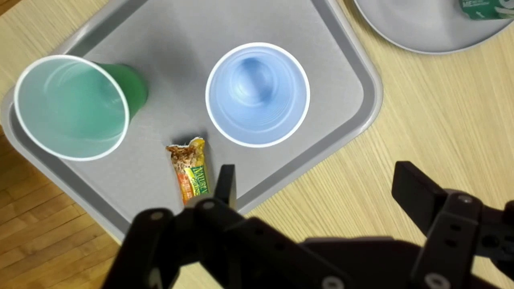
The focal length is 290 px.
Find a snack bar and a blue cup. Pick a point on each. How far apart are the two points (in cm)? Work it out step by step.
Snack bar: at (191, 172), depth ≈ 37.6 cm
Blue cup: at (257, 94), depth ≈ 37.7 cm
Offset across the image ≈ 13.1 cm
Depth offset = 37.7 - 37.6 = 0.1 cm
Distance = √(offset across the image² + depth offset²) = √(13.1² + 0.1²) = 13.1 cm
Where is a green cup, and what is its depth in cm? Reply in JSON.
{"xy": [76, 107], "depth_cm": 31.3}
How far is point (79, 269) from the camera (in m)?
1.309
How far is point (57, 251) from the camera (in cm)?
126.9
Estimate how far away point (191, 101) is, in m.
0.375
